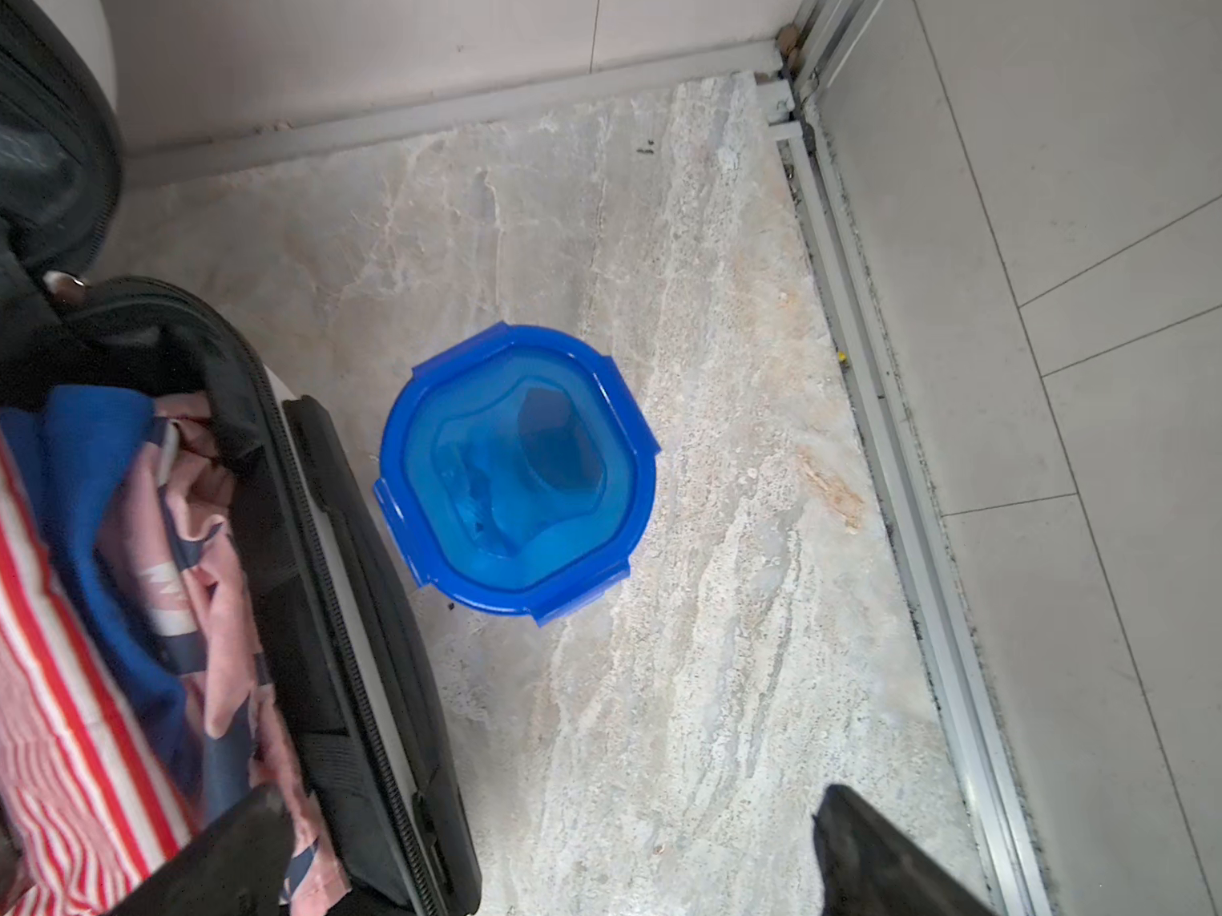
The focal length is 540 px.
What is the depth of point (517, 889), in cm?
28.8
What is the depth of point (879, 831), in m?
0.075
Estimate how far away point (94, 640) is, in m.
0.185
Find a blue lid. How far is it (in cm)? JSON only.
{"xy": [517, 471], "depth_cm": 19.1}
